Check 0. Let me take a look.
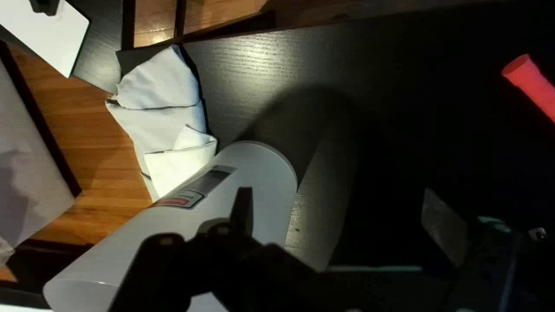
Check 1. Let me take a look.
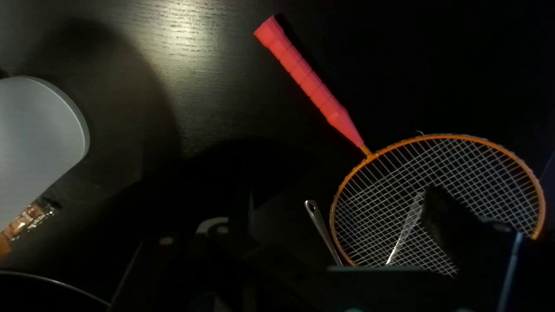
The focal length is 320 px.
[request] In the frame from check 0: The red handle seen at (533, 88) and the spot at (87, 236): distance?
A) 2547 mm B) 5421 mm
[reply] A) 2547 mm
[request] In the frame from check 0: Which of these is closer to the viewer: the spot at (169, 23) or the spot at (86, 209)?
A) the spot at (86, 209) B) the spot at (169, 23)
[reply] B) the spot at (169, 23)
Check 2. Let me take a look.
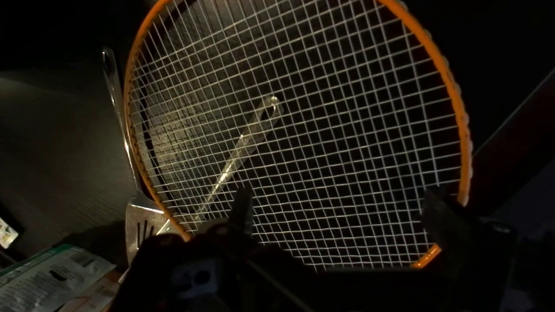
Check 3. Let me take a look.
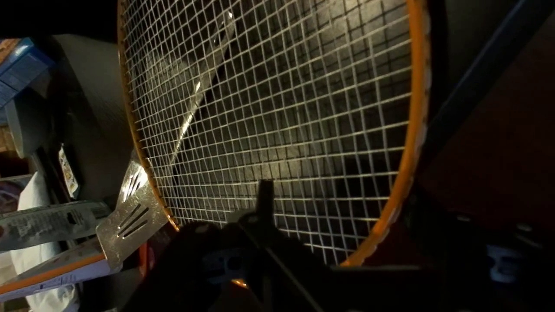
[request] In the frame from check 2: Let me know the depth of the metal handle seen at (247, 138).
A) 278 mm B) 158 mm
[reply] A) 278 mm
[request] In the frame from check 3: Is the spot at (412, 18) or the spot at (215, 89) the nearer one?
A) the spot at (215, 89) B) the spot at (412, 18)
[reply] B) the spot at (412, 18)
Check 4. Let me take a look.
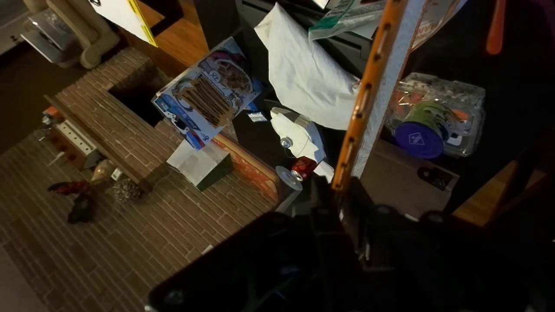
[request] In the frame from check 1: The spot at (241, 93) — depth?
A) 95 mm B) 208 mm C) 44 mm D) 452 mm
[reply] D) 452 mm
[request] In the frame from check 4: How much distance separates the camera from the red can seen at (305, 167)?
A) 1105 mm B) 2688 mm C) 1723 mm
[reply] A) 1105 mm
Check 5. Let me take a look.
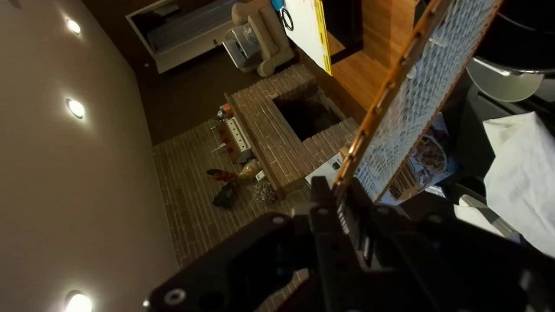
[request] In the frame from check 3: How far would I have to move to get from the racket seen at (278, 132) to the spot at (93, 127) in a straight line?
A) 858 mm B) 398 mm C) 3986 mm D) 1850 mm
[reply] B) 398 mm
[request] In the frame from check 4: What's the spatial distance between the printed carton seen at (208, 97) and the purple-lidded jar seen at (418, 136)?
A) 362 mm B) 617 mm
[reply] B) 617 mm
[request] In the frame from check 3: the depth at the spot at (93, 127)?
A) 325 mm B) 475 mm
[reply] B) 475 mm
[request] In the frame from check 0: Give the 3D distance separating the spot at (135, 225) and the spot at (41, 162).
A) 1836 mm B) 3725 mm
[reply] A) 1836 mm
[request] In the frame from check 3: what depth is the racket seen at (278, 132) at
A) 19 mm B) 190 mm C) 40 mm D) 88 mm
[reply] B) 190 mm
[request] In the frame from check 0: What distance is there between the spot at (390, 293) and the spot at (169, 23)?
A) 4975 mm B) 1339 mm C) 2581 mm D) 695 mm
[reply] B) 1339 mm
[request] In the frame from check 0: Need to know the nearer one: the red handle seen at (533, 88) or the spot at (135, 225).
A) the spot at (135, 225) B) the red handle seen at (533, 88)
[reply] A) the spot at (135, 225)
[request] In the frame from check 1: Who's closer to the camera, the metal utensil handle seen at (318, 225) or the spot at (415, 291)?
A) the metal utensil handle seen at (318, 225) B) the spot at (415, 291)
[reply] B) the spot at (415, 291)
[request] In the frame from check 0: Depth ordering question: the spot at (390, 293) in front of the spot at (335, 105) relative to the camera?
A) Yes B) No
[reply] A) Yes
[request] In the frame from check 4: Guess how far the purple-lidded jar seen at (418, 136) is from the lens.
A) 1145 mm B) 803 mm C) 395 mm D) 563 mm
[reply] D) 563 mm
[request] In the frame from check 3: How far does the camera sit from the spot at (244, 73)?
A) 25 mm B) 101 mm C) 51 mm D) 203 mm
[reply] D) 203 mm
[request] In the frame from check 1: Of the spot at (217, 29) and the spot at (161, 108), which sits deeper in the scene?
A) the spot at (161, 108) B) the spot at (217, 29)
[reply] A) the spot at (161, 108)
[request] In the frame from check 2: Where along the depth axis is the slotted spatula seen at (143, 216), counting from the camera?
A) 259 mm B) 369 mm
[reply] B) 369 mm
